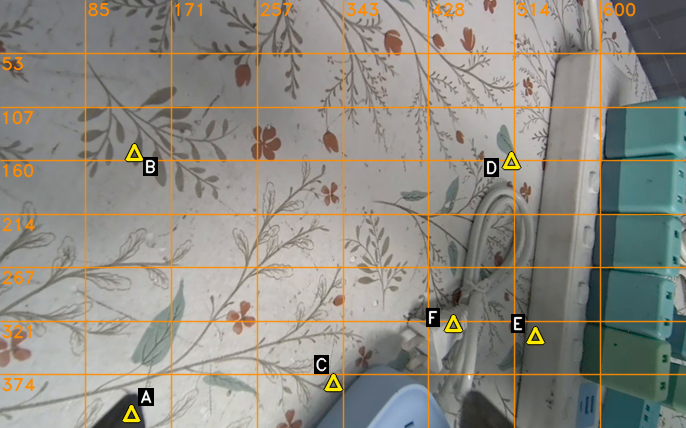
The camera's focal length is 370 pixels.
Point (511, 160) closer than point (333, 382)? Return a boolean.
false
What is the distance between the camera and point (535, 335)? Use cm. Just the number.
32.2
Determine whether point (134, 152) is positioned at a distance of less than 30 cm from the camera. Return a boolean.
true
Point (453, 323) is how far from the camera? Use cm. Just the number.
24.7
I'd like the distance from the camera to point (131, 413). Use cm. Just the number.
8.5
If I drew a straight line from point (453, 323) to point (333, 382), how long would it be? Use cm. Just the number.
8.7
